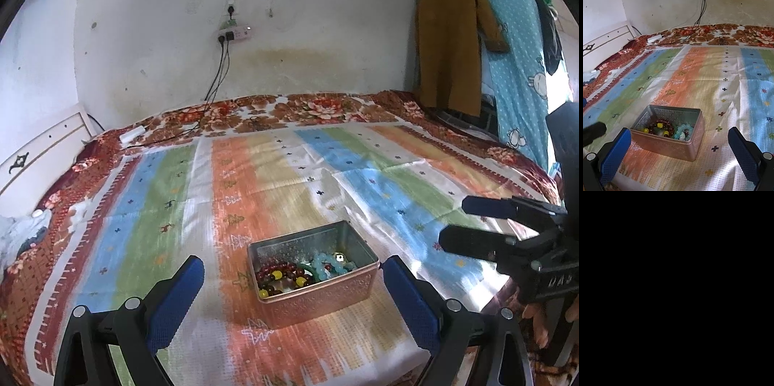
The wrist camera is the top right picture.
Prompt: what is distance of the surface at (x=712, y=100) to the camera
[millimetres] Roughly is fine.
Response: ~391 mm

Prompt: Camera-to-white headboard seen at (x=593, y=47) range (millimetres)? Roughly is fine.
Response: ~939 mm

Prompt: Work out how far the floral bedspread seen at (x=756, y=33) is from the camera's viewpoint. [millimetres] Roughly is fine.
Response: ~779 mm

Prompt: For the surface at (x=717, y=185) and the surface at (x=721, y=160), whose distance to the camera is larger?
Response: The surface at (x=721, y=160)

